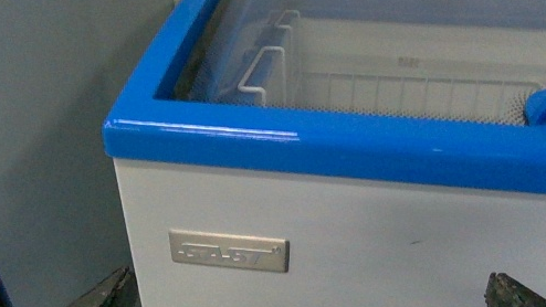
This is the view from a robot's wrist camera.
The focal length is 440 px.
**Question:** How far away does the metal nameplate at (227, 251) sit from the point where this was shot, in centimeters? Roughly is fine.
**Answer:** 27 centimeters

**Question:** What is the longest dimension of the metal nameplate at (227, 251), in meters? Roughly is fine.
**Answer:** 0.07 meters

